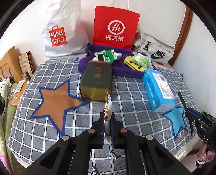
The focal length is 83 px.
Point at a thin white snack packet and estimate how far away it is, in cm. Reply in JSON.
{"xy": [108, 107], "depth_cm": 10.7}
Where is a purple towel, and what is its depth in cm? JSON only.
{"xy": [121, 70], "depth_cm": 29.4}
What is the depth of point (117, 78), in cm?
30.7
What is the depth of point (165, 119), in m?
0.221
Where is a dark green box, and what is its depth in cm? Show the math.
Location: (97, 82)
Edge pixels: (81, 80), (111, 81)
Size in pixels = √((111 − 81)² + (81 − 80)²) = 30 px
Actual size ≈ 7.6 cm
Depth = focal length × actual size / size in pixels = 83 × 7.6 / 30 = 21.0 cm
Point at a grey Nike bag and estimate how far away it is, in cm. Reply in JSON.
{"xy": [155, 49], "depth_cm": 40.2}
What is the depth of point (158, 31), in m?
0.403
